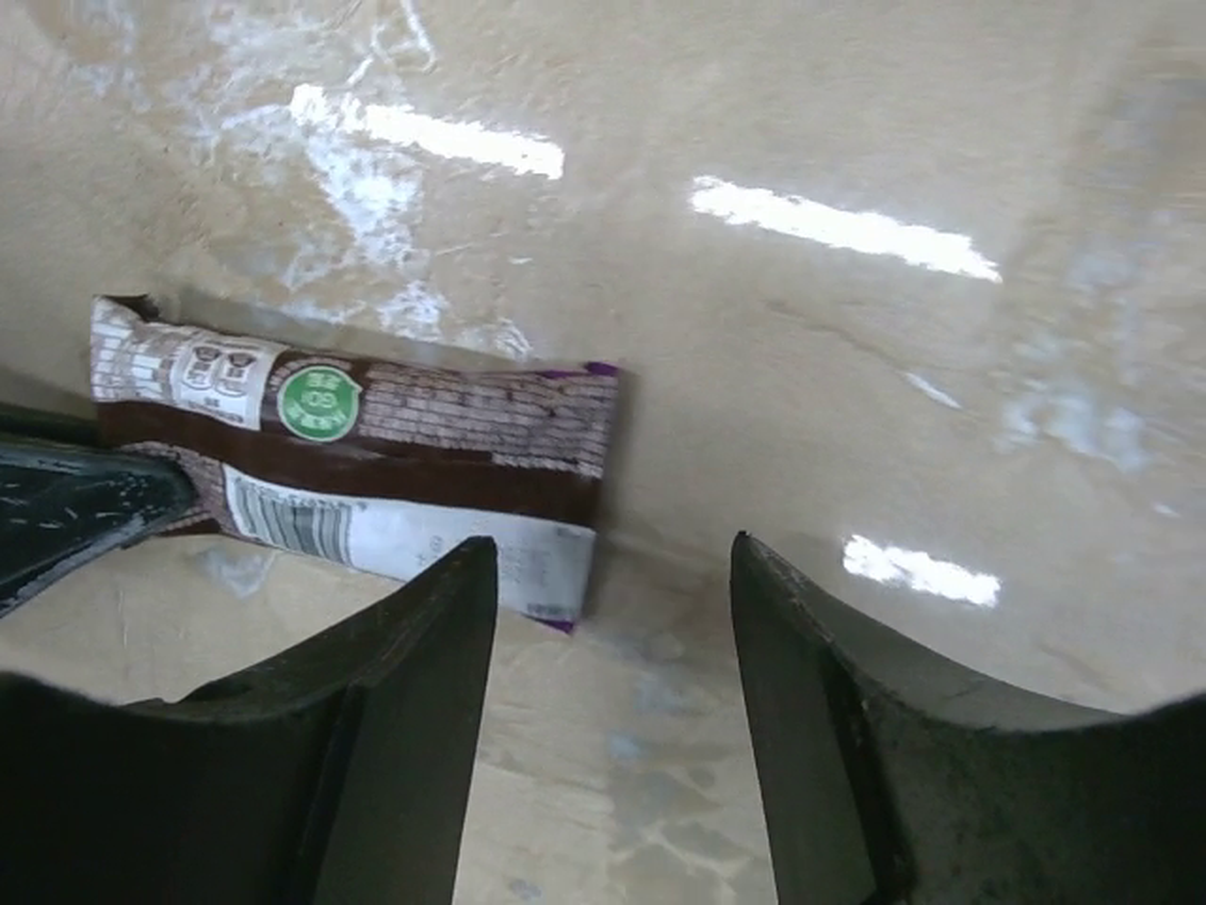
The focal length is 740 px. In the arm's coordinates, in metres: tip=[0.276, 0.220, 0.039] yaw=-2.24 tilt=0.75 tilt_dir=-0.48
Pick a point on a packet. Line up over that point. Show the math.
Packet: pixel (358, 462)
Where the gripper would land: (629, 527)
Gap right in the picture ≈ -0.053 m
Gap up in the picture ≈ 0.018 m
Picture right, in the arm's axes = (cos(yaw), sin(yaw)) = (cos(-2.24), sin(-2.24)) = (-0.620, -0.784)
Picture up, in the arm's axes = (-sin(yaw), cos(yaw)) = (0.784, -0.620)
Move = gap right · picture right + gap up · picture up = -0.053 · (-0.620, -0.784) + 0.018 · (0.784, -0.620) = (0.047, 0.030) m
Goal = tip + move = (0.276, 0.220) + (0.047, 0.030) = (0.323, 0.250) m
Distance to move = √(0.047² + 0.030²) = 0.056 m
Lined up before moving (within 0.02 m)? 0.056 ≥ 0.02, so no
